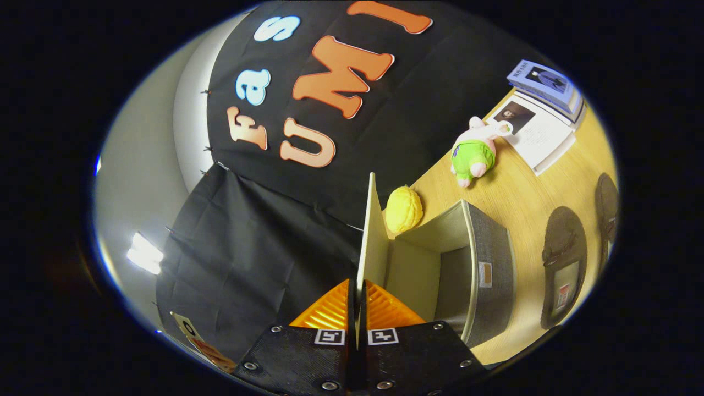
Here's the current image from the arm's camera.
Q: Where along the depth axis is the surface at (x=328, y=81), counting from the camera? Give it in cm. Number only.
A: 53.4
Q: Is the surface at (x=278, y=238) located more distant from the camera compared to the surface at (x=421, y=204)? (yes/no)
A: Yes
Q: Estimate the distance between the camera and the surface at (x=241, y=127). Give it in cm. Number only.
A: 82.4
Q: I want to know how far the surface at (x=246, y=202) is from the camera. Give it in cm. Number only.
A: 105.8
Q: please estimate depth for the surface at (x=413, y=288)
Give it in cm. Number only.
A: 31.9
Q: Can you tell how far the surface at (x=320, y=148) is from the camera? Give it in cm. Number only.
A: 83.7
